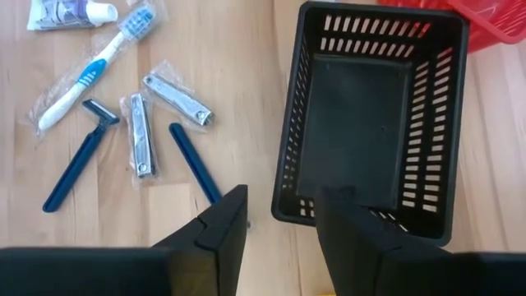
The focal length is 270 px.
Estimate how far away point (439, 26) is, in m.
0.179
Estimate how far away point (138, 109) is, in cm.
24.9
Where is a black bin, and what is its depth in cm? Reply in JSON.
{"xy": [371, 115], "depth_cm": 22.9}
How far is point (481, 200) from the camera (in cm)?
21.2
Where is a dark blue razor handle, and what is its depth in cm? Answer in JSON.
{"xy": [193, 160], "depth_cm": 23.6}
